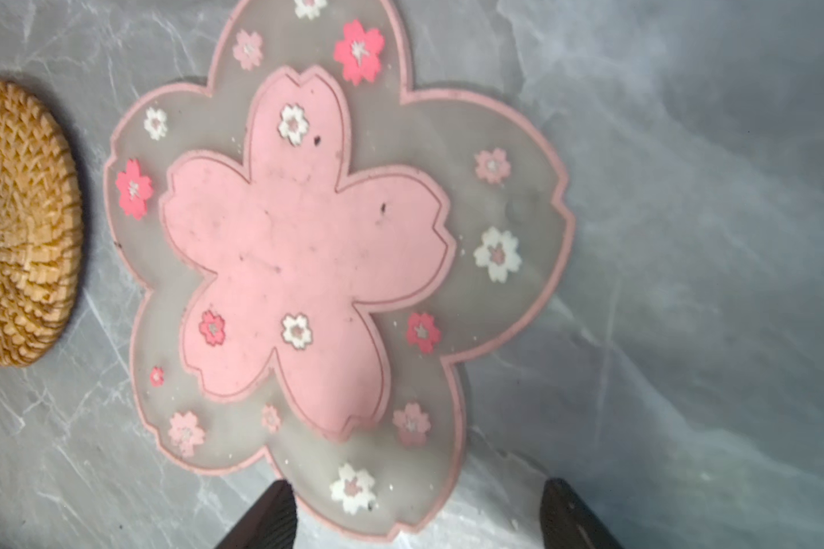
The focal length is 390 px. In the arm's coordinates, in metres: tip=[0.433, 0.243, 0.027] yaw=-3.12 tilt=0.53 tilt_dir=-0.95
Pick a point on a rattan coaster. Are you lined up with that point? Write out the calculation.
Rattan coaster: pixel (0, 197)
Spot straight below the gripper: (434, 476)
Error right in the picture ≈ -0.178 m
Error up in the picture ≈ 0.079 m
Picture right, in the arm's axes = (cos(yaw), sin(yaw)) = (cos(-3.12), sin(-3.12)) = (-1.000, -0.022)
Picture up, in the arm's axes = (-sin(yaw), cos(yaw)) = (0.022, -1.000)
Move = error right × picture right + error up × picture up = -0.178 × (-1.000, -0.022) + 0.079 × (0.022, -1.000) = (0.180, -0.075) m
Target = tip + move = (0.433, 0.243) + (0.180, -0.075) = (0.613, 0.168) m
Distance to move = √(0.180² + (-0.075)²) = 0.195 m
Lined up (within 0.02 m)? 0.195 ≥ 0.02, so no
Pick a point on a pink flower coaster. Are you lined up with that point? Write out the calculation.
Pink flower coaster: pixel (340, 253)
Spot straight below the gripper: (434, 476)
Error right in the picture ≈ -0.029 m
Error up in the picture ≈ 0.058 m
Picture right, in the arm's axes = (cos(yaw), sin(yaw)) = (cos(-3.12), sin(-3.12)) = (-1.000, -0.022)
Picture up, in the arm's axes = (-sin(yaw), cos(yaw)) = (0.022, -1.000)
Move = error right × picture right + error up × picture up = -0.029 × (-1.000, -0.022) + 0.058 × (0.022, -1.000) = (0.030, -0.057) m
Target = tip + move = (0.433, 0.243) + (0.030, -0.057) = (0.463, 0.186) m
Distance to move = √(0.030² + (-0.057)²) = 0.064 m
Lined up (within 0.02 m)? 0.064 ≥ 0.02, so no
